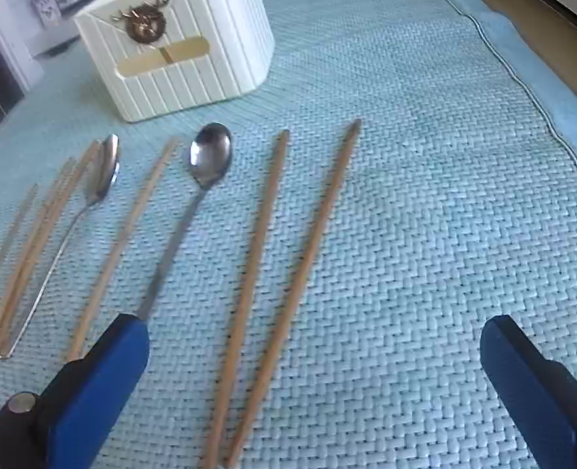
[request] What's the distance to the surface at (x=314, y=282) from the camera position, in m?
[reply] I'd estimate 0.202m.
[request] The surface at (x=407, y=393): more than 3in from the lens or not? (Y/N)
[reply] Y
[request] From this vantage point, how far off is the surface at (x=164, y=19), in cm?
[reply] The camera is 28.7cm from the surface at (x=164, y=19).
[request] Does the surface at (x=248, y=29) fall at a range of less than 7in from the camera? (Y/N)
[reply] N
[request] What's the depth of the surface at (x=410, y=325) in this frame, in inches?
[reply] Its depth is about 6.8in.
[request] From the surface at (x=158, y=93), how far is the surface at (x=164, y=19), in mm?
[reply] I'd say 77mm.
